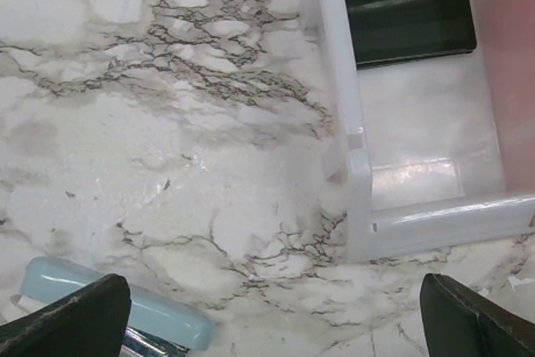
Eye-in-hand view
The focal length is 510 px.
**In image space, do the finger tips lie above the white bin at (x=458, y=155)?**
No.

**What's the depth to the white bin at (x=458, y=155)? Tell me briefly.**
Around 30.6 centimeters.

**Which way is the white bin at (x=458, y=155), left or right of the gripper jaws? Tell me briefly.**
Going by the photo, right.

